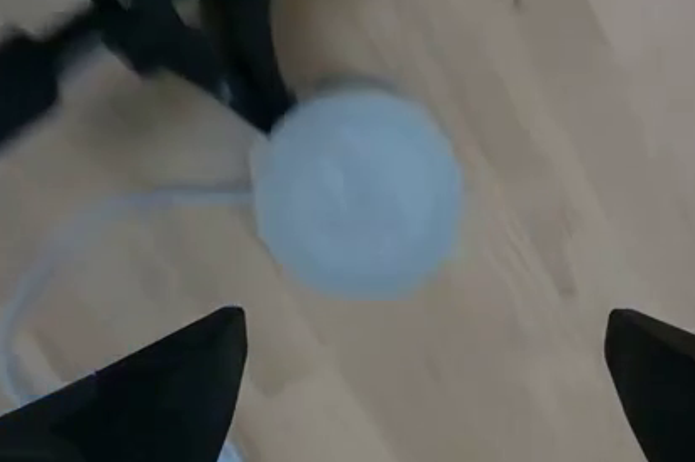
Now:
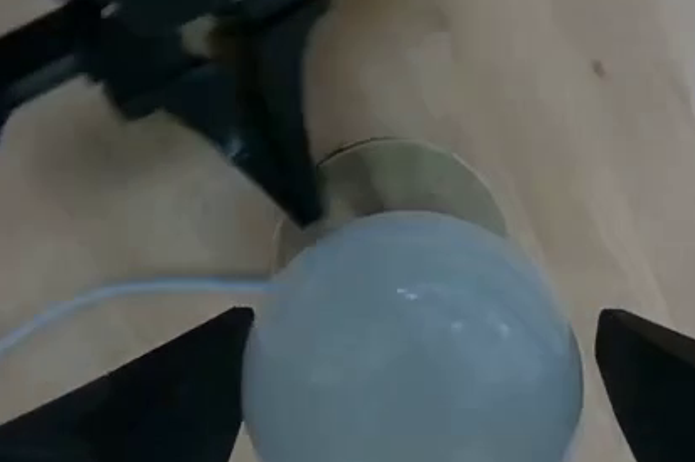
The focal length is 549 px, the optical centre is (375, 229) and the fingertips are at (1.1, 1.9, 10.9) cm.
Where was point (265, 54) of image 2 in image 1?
[239, 16]
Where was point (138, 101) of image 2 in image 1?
[148, 65]
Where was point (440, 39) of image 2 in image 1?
out of view
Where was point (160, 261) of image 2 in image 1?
[167, 181]
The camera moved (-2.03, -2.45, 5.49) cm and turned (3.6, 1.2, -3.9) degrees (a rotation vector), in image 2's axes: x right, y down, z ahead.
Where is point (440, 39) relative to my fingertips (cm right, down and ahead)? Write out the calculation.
Same point in image 1: out of view, so can't triangulate
Depth by eye ≈ 22.3 cm
Right of the camera = (x − centre x) × depth ÷ focal length = (440 − 375) × 22.3 ÷ 549 = 2.6 cm
Down from the camera = (y − centre y) × depth ÷ focal length = (39 − 229) × 22.3 ÷ 549 = -7.7 cm
From the fingertips = (right, down, depth) − fingertips = (2.6, -7.7, 22.3) − (1.1, 1.9, 10.9) = (1.5, -9.6, 11.4) cm
Is that point where the fingertips would close? no
